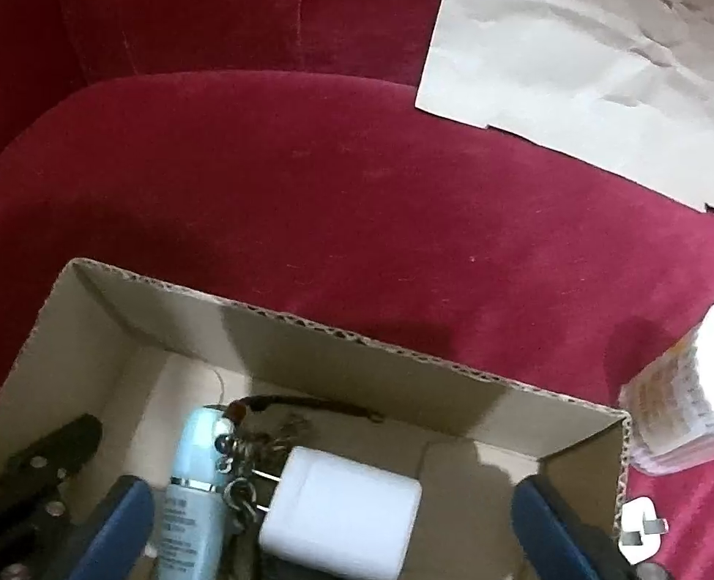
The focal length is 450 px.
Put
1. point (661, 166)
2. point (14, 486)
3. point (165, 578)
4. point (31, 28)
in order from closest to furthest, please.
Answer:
1. point (14, 486)
2. point (165, 578)
3. point (661, 166)
4. point (31, 28)

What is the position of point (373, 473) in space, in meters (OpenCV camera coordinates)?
(0.006, 0.066, 0.153)

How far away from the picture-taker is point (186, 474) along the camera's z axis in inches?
6.03

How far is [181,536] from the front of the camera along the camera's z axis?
14.0 cm

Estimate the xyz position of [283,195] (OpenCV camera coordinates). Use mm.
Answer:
(-44, -58, 267)

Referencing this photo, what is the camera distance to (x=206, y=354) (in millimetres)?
191

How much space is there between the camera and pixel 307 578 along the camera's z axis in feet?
0.476

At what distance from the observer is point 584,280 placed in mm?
237

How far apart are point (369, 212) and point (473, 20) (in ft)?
0.602

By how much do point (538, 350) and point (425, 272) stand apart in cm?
7.1

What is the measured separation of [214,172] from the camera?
28.1cm

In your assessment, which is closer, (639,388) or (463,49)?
(639,388)

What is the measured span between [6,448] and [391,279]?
0.641 ft

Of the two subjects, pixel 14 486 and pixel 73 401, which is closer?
pixel 14 486

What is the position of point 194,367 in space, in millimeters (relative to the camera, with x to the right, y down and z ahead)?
(-76, 35, 199)

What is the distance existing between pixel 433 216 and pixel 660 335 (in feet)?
0.501

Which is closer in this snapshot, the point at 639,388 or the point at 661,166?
the point at 639,388

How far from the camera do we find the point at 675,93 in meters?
0.278

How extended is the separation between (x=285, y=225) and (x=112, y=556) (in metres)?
0.203

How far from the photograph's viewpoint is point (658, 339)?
0.217 m

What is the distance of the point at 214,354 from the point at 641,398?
0.194 metres

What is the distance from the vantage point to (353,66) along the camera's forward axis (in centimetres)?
36.6

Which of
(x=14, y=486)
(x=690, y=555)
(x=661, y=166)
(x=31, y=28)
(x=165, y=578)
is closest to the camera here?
(x=14, y=486)
